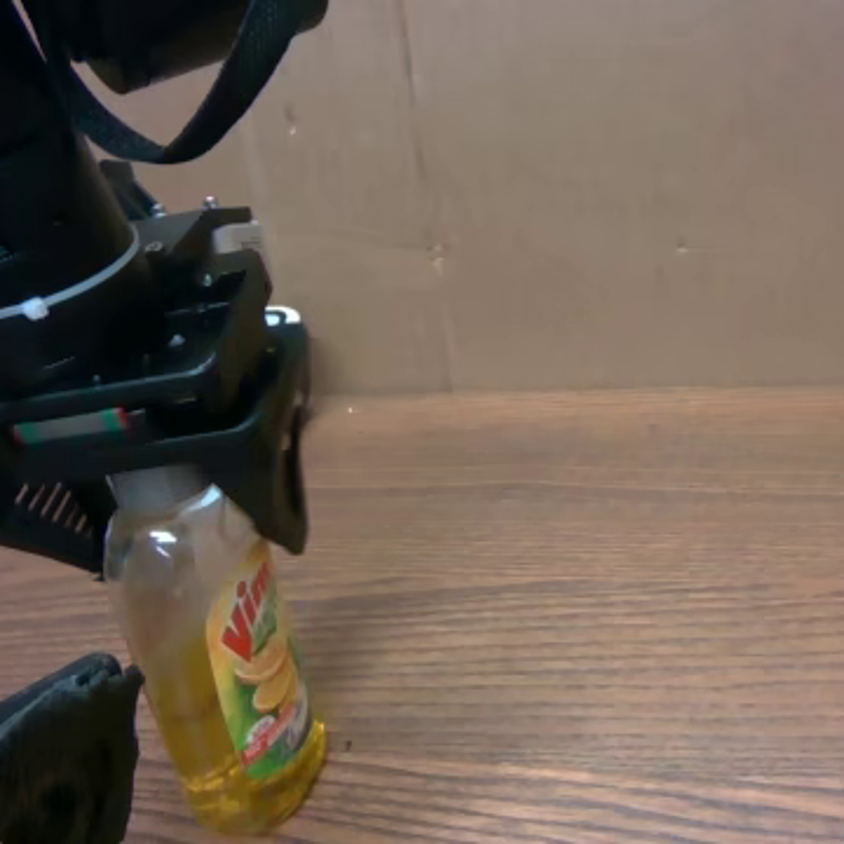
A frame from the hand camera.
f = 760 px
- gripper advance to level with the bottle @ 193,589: 12.9 cm.
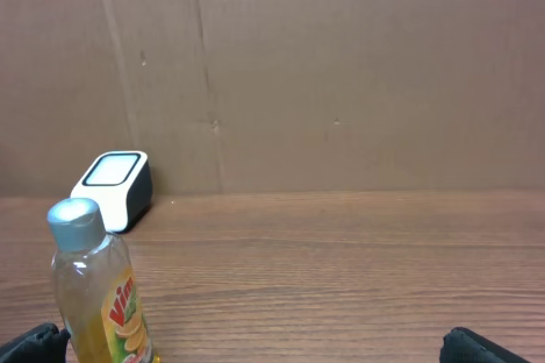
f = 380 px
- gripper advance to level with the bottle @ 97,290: 12.9 cm.
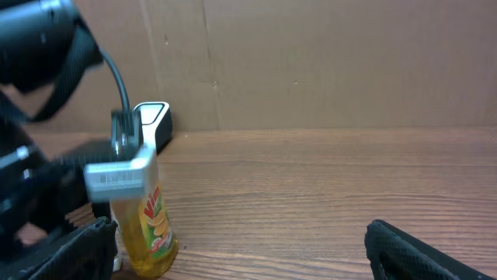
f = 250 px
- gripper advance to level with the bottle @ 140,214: 12.6 cm.
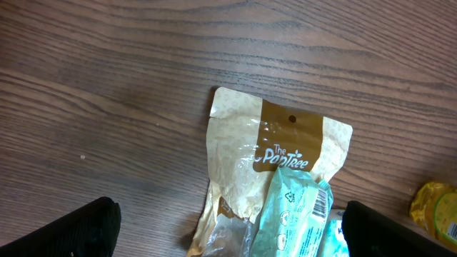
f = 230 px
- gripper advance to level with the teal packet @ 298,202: 8.2 cm.
